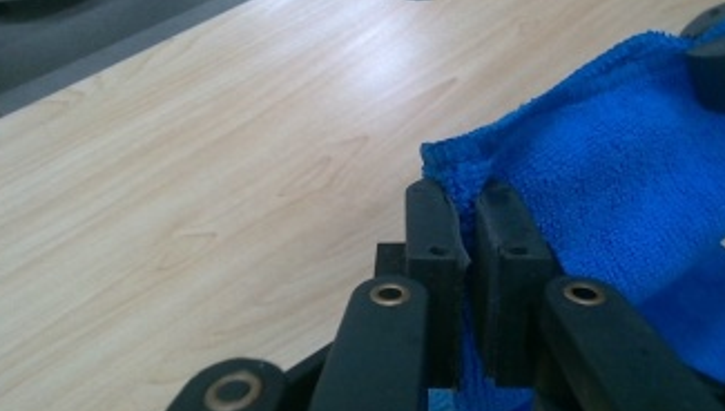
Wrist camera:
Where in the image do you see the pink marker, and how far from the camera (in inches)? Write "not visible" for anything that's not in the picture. not visible
What's the z-distance of the blue cloth located at <603, 166> from the camera? Write "not visible" for anything that's not in the picture. 4.9 inches
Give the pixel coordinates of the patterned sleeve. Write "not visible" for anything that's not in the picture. not visible
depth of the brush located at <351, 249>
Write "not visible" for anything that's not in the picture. not visible
